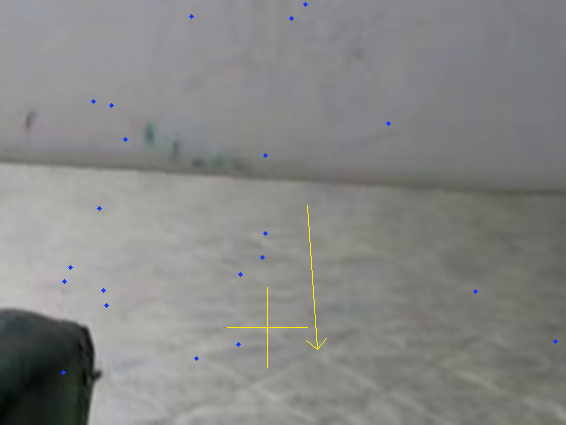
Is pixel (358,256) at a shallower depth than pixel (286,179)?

Yes.

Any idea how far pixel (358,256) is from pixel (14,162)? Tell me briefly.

Somewhere around 1.9 feet.

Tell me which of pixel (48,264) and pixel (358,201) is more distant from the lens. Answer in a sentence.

Pixel (358,201) is deeper.

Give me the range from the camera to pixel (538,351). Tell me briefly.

Maybe 3.1 feet.

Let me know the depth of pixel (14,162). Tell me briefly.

Depth: 4.6 feet.

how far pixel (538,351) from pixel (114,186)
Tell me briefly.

Around 2.2 feet, point to point.

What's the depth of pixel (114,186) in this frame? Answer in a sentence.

The camera is 4.3 feet from pixel (114,186).

